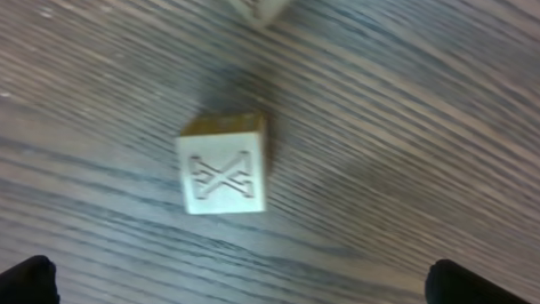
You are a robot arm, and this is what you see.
<question>Is the surface at (144, 42) less than 30 cm out from the lens?</question>
<answer>yes</answer>
<question>how far away is the surface at (512, 146) from the camera in this shot
[centimeters]</question>
<answer>15.6 cm</answer>
<question>I'd like the distance from the camera to the surface at (188, 13). [centimeters]</question>
<answer>14.2 cm</answer>
